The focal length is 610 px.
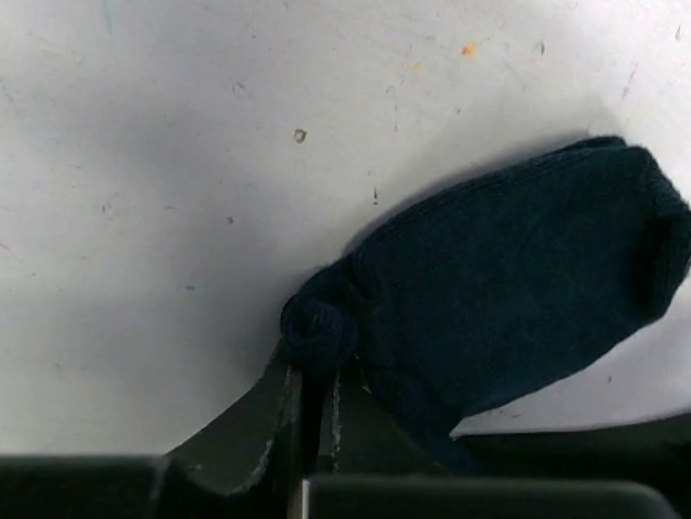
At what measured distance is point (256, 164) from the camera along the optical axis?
0.13 m

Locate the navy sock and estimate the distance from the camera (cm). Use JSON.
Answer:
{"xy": [521, 295], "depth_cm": 17.1}

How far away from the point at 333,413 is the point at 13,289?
0.218 ft

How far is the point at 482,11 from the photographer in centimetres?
13.6

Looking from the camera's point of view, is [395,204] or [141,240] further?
[395,204]

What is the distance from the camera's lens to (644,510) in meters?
0.03

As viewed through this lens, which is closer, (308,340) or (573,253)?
(308,340)

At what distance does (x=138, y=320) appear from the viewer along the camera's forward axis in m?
0.13

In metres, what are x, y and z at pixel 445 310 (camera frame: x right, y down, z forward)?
(0.027, 0.014, 0.163)

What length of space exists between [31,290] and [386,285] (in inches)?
3.09

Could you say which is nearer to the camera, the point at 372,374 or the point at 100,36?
the point at 100,36

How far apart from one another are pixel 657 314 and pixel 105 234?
159mm

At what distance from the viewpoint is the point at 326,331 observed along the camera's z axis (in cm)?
14.1

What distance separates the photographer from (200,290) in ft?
0.44

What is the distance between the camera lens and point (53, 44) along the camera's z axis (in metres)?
0.10

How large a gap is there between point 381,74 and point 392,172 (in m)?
0.02

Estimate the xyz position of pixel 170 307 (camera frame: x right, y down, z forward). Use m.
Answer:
(-0.038, 0.011, 0.132)

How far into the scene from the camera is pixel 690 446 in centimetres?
18.2
